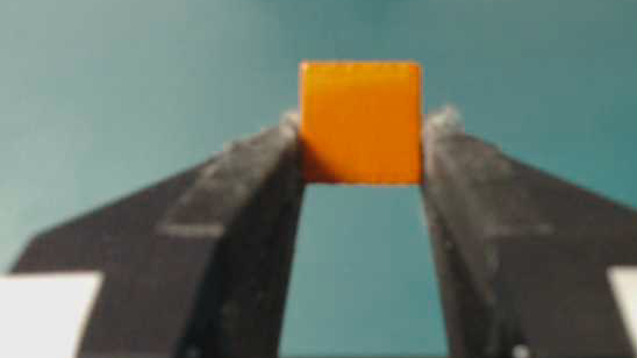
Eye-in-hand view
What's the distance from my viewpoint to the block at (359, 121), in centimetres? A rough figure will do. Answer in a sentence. The distance between the lens and the block at (359, 121) is 14 cm.
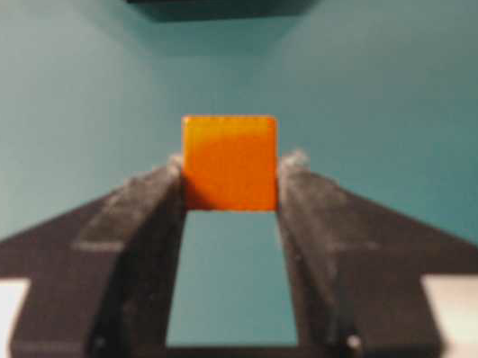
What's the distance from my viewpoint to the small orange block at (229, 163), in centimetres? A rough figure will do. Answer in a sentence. The distance between the lens and the small orange block at (229, 163) is 14 cm.
